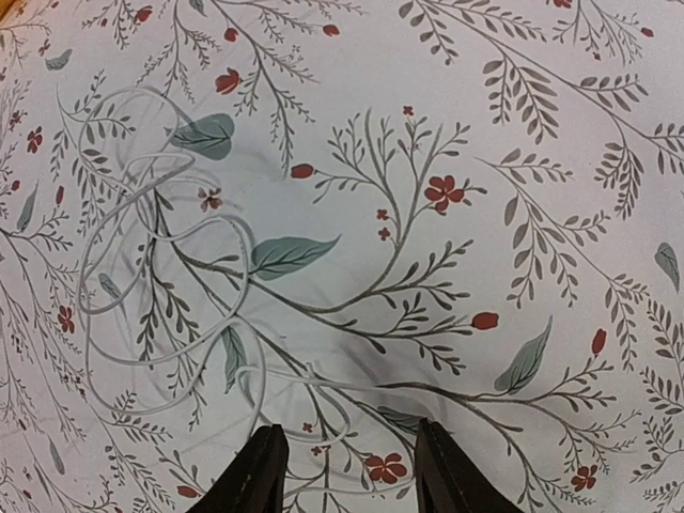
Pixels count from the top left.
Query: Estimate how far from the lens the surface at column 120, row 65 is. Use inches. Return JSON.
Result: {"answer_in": 5.6}
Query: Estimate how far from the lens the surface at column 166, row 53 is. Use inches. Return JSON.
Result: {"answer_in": 5.4}
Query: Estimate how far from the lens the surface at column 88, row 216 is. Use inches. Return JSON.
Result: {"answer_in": 5.6}
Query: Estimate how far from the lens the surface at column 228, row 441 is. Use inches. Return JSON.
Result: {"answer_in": 5.2}
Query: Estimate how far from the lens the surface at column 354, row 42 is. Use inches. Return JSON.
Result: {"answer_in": 5.0}
